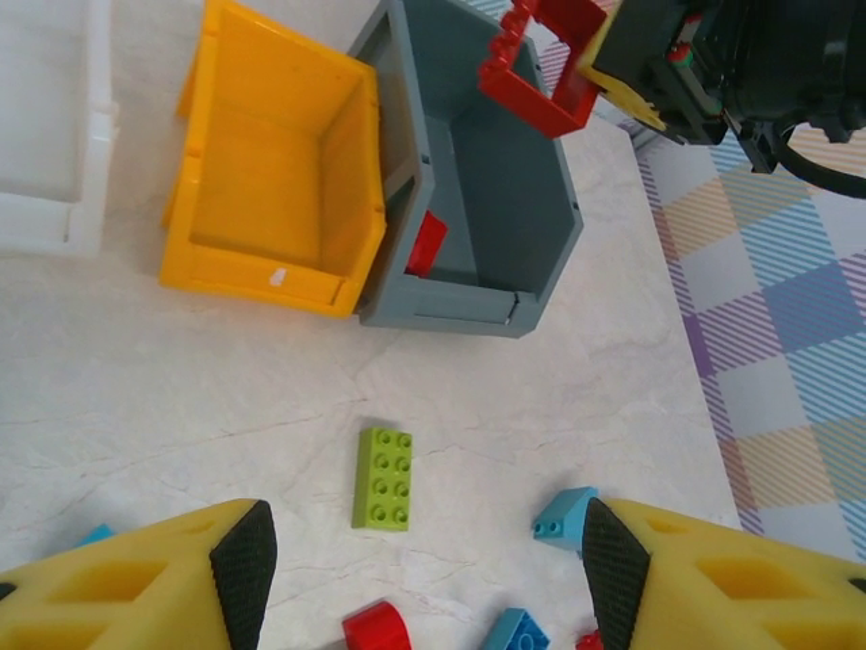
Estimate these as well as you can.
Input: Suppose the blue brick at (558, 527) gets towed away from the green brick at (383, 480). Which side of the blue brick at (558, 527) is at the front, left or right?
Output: right
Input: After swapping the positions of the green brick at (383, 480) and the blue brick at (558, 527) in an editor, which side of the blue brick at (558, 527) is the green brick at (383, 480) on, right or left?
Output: right
